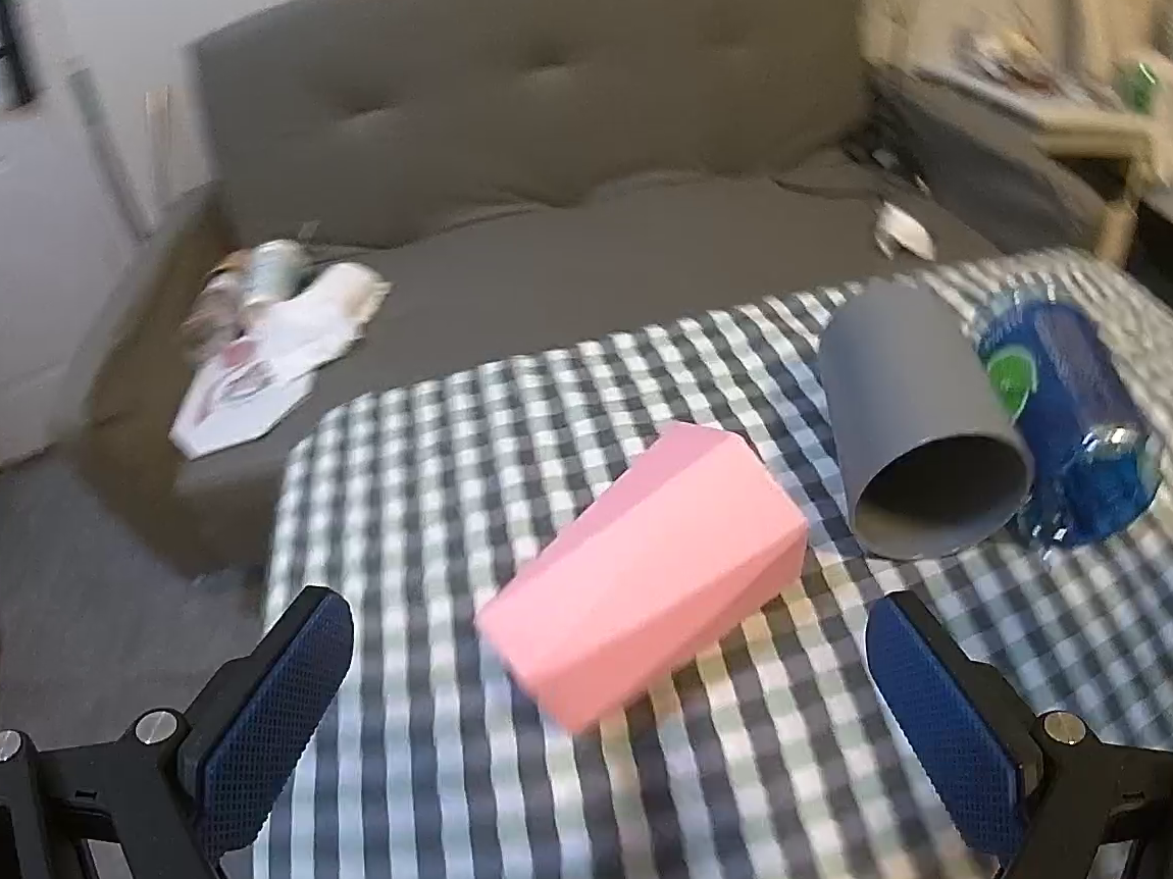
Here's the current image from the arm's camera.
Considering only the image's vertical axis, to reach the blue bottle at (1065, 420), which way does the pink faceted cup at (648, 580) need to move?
up
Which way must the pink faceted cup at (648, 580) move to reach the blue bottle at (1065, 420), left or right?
right
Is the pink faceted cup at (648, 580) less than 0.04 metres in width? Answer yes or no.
No
